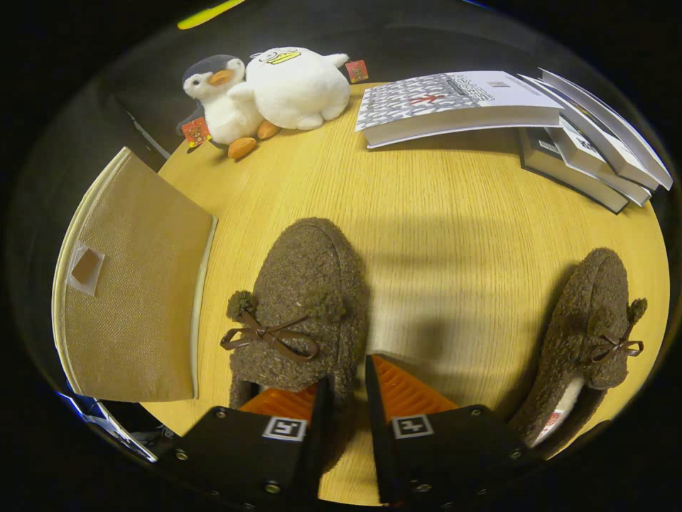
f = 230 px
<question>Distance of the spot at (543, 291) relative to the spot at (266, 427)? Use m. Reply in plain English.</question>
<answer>Taking depth into account, the spot at (266, 427) and the spot at (543, 291) are 0.224 meters apart.</answer>
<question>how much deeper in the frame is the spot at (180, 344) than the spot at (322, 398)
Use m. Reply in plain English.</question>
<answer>The spot at (180, 344) is more remote from the camera than the spot at (322, 398) by 0.104 meters.</answer>
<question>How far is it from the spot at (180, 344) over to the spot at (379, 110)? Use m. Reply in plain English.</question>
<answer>A string stretched from the spot at (180, 344) to the spot at (379, 110) would measure 0.383 meters.</answer>
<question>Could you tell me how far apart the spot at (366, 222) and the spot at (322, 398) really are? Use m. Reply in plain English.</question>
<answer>The distance separating the spot at (366, 222) and the spot at (322, 398) is roughly 0.175 meters.</answer>
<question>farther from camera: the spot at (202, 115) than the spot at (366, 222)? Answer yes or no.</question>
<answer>Yes</answer>
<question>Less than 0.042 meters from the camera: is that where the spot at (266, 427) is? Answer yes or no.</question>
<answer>No</answer>
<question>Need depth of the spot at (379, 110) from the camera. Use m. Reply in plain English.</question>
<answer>The spot at (379, 110) lies at roughly 0.227 meters from the camera.</answer>
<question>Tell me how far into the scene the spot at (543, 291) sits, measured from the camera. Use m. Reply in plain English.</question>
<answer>The range from the camera to the spot at (543, 291) is 0.143 meters.</answer>
